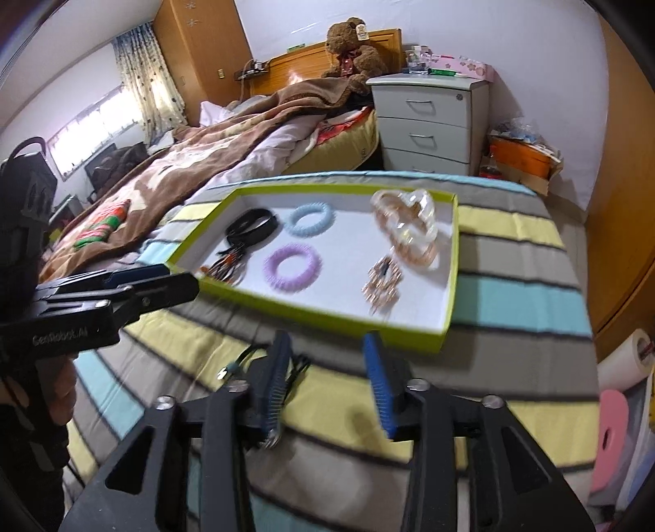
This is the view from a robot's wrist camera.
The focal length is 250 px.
- Q: distance between the point at (153,206) and the point at (377,381)?
(A) 49.7 centimetres
(B) 76.9 centimetres
- B
- closest to cam between the point at (153,206) and the point at (410,391)?
(A) the point at (410,391)
(B) the point at (153,206)
- A
- What depth does the camera see the point at (377,381) at?
(A) 4.3 centimetres
(B) 8.7 centimetres
- B
- What is the range offset of the point at (315,433) behind the point at (255,427)?
(A) 3.7 centimetres
(B) 7.1 centimetres
(C) 1.0 centimetres
(D) 1.9 centimetres
- B
- Which is the more faraway one, the point at (260,471) or the point at (135,186)?
(A) the point at (135,186)
(B) the point at (260,471)
- A
- How much is the distance from the point at (260,471) to the point at (255,427)?
(A) 4.2 centimetres
(B) 6.6 centimetres
(C) 10.1 centimetres
- C
- Give the 3D distance separating the point at (135,186) and the point at (410,391).
(A) 132.7 centimetres
(B) 74.8 centimetres
- A
